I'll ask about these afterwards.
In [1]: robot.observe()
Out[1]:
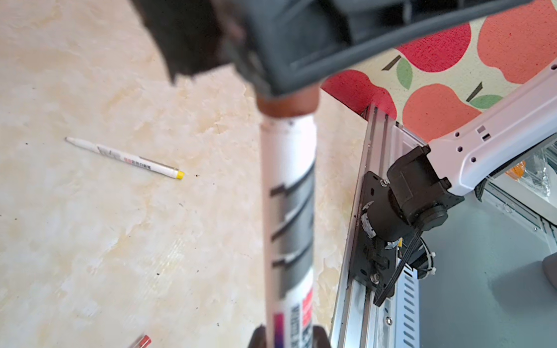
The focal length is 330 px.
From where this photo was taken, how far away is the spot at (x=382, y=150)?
656 millimetres.
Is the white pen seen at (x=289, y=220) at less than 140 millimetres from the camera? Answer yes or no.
Yes.
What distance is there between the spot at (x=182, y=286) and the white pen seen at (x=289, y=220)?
322 millimetres.
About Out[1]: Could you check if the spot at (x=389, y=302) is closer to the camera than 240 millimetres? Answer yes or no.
No.
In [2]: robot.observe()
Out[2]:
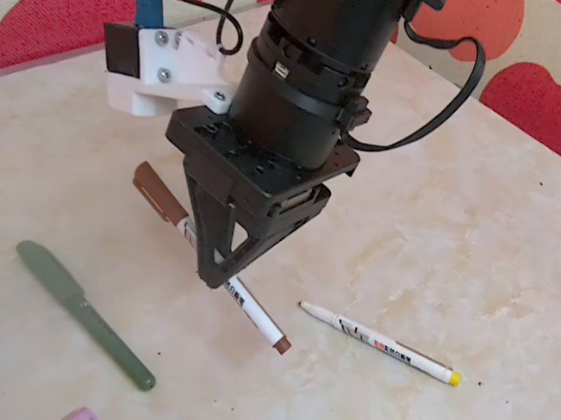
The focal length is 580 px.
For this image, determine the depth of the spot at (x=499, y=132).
660 millimetres.
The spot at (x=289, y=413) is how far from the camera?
375 millimetres.
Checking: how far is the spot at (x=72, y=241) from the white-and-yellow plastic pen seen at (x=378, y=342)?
233 millimetres.
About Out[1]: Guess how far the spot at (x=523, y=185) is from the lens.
784 millimetres.
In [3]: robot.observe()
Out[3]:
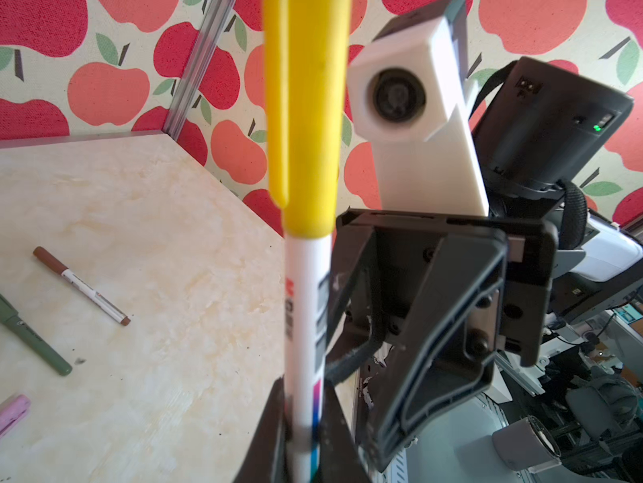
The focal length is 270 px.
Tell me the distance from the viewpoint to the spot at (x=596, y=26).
539 millimetres.
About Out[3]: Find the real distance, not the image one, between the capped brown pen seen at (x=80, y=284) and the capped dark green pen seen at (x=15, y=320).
69 millimetres.
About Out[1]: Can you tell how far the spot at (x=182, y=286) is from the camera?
352 millimetres.
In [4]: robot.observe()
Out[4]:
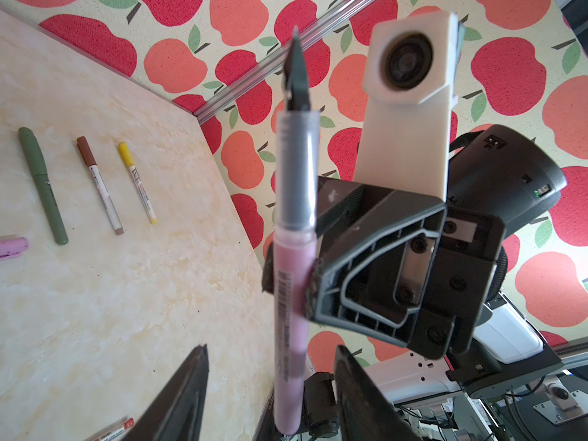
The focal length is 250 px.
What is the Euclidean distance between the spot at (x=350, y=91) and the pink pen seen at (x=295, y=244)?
793 millimetres.
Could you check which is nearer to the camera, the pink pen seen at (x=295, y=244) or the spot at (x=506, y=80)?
The pink pen seen at (x=295, y=244).
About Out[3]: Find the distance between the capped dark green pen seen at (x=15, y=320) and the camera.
262 millimetres.
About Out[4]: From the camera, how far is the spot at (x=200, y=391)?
81 millimetres.
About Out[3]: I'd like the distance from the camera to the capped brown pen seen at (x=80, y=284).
324 millimetres.
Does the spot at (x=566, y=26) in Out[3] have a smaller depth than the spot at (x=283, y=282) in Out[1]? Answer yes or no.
No.
